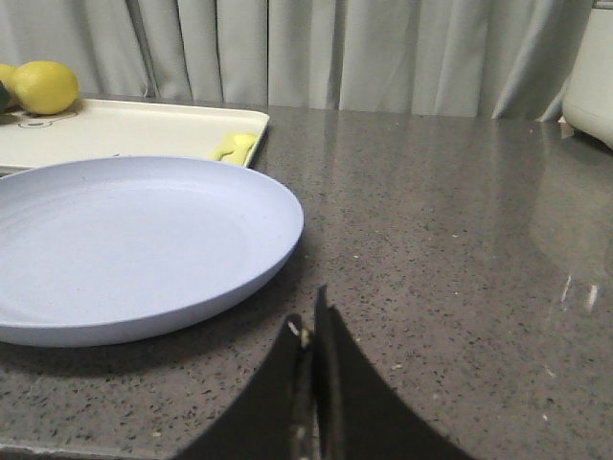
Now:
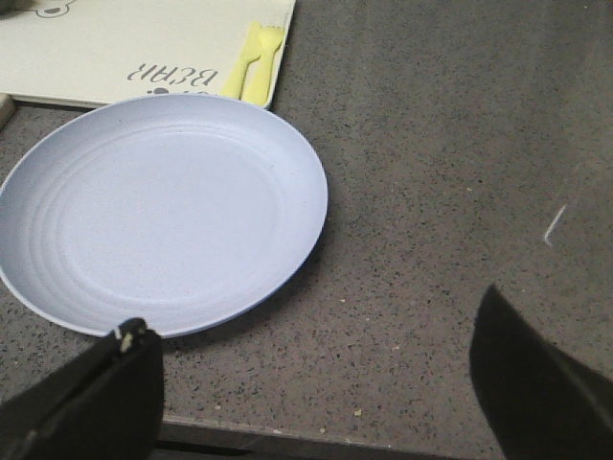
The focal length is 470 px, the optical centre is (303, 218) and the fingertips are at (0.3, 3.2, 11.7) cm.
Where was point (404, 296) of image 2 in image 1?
[400, 319]
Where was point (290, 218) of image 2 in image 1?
[262, 250]
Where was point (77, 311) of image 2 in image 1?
out of view
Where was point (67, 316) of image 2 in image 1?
out of view
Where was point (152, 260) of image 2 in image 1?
[95, 286]
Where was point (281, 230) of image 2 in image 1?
[251, 260]
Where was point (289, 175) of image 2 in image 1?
[262, 218]
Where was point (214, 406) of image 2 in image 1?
[151, 433]
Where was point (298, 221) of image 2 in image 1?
[271, 249]
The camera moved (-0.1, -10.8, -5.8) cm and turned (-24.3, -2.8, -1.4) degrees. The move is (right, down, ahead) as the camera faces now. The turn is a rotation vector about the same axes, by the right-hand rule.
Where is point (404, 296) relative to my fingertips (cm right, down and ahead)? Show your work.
In image 1: (400, 319)
Lens distortion: small
Without the rotation = (400, 319) rotated by (24.3, 2.8, 1.4) degrees = (424, 119)
Shift in y = 119 − 296 = -177 px
Pixels from centre = 119 − 218 = -99 px
Depth = (focal length × move down − pixels from centre × move ahead) ÷ shift = (470 × (-10.8) − (-99) × (-5.8)) ÷ (-177) = (-5076 − 574.2) ÷ (-177) = -5650.2 ÷ (-177) = 31.9 cm
Right of the camera = (x − centre x) × depth ÷ focal length = (404 − 303) × 31.9 ÷ 470 = 6.9 cm
Down from the camera = (y − centre y) × depth ÷ focal length = (296 − 218) × 31.9 ÷ 470 = 5.3 cm
From the fingertips = (right, down, depth) − fingertips = (6.9, 5.3, 31.9) − (0.3, 3.2, 11.7) = (6.6, 2.1, 20.2) cm
Between the fingers? no
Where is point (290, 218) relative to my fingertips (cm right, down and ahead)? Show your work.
In image 1: (262, 250)
Lens distortion: small
Without the rotation = (262, 250) rotated by (24.3, 2.8, 1.4) degrees = (285, 43)
Shift in y = 43 − 218 = -175 px
Pixels from centre = 43 − 218 = -175 px
Depth = (focal length × move down − pixels from centre × move ahead) ÷ shift = (470 × (-10.8) − (-175) × (-5.8)) ÷ (-175) = (-5076 − 1015) ÷ (-175) = -6091 ÷ (-175) = 34.8 cm
Right of the camera = (x − centre x) × depth ÷ focal length = (290 − 303) × 34.8 ÷ 470 = -1.0 cm
Down from the camera = (y − centre y) × depth ÷ focal length = (218 − 218) × 34.8 ÷ 470 = 0.0 cm
From the fingertips = (right, down, depth) − fingertips = (-1.0, 0.0, 34.8) − (0.3, 3.2, 11.7) = (-1.3, -3.2, 23.1) cm
Between the fingers? no
